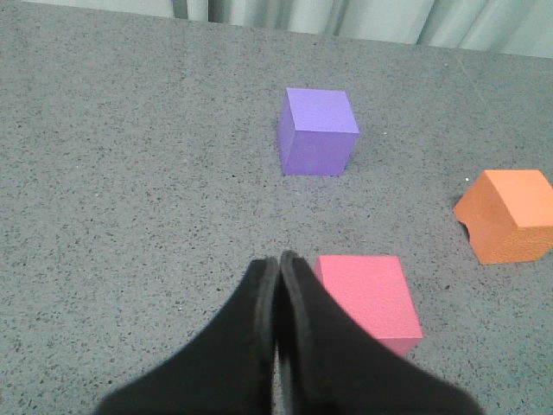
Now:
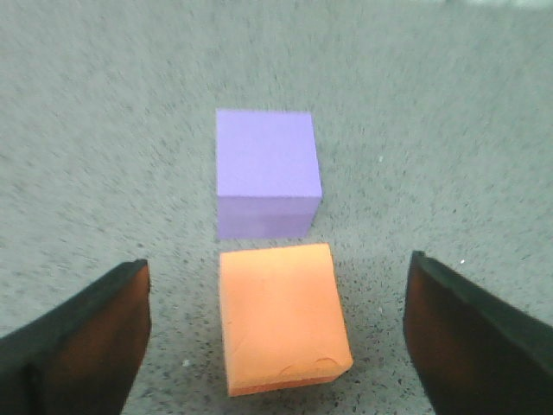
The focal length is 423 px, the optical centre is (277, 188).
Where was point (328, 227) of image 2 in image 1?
[356, 170]
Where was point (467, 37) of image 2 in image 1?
[433, 66]
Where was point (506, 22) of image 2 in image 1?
[459, 57]
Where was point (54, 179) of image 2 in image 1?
[169, 137]
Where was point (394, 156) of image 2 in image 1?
[393, 131]
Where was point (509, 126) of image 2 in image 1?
[468, 117]
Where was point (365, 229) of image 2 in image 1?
[380, 172]
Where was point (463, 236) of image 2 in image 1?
[445, 177]
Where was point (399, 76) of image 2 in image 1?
[390, 87]
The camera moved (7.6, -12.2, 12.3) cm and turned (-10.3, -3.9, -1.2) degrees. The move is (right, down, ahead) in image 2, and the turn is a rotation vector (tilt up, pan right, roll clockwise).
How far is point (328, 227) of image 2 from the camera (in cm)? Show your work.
In image 1: (356, 170)
Lens distortion: small
Without the rotation = (356, 170) rotated by (10.3, 3.9, 1.2) degrees = (390, 94)
Disparity in y = 94 − 227 = -133 px
Pixels from centre = 94 − 188 = -94 px
Depth = (focal length × move down − pixels from centre × move ahead) / disparity = (423 × (-12.2) − (-94) × 12.3) / (-133) = (-5160.6 − (-1156.2)) / (-133) = -4004.4 / (-133) = 30.1 cm
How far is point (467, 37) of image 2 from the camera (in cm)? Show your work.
In image 1: (433, 66)
Lens distortion: small
Without the rotation = (433, 66) rotated by (10.3, 3.9, 1.2) degrees = (483, -23)
Disparity in y = -23 − 37 = -60 px
Pixels from centre = -23 − 188 = -211 px
Depth = (focal length × move down − pixels from centre × move ahead) / disparity = (423 × (-12.2) − (-211) × 12.3) / (-60) = (-5160.6 − (-2595.3)) / (-60) = -2565.3 / (-60) = 42.8 cm
